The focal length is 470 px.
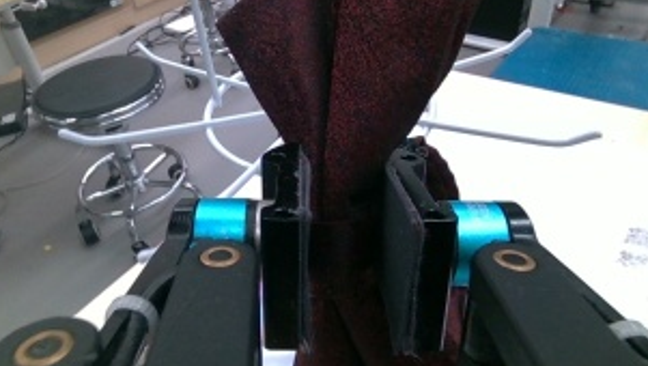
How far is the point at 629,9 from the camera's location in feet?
7.815

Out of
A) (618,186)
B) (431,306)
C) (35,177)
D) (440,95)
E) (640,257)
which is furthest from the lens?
(35,177)

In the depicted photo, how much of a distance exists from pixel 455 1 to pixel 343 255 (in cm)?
5.2

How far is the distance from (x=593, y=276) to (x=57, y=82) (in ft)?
3.850

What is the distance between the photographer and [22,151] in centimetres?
168.6

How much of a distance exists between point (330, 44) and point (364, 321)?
5.5cm

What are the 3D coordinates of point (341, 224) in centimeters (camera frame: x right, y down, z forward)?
(0.3, 0.8, 9.2)

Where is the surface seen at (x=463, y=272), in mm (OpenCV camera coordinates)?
(24, 15, 83)

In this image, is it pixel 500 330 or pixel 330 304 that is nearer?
pixel 500 330

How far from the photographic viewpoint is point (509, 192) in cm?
45.2

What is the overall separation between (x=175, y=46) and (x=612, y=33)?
2.106m

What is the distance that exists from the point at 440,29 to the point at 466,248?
0.129 feet

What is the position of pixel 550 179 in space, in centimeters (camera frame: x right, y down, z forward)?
(21.6, -0.4, 46.3)

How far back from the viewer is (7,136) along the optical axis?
1.781m

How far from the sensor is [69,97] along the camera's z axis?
3.398 ft

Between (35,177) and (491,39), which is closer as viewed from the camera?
(35,177)

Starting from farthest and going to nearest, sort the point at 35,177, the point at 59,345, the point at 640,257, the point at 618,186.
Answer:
the point at 35,177 > the point at 618,186 > the point at 640,257 > the point at 59,345

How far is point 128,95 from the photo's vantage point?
1.036m

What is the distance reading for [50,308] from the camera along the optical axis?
1153mm

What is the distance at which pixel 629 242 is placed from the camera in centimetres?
40.1

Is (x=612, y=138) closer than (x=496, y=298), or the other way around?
(x=496, y=298)

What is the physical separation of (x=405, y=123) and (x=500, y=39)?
2.273 meters

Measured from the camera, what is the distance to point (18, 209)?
4.732 ft
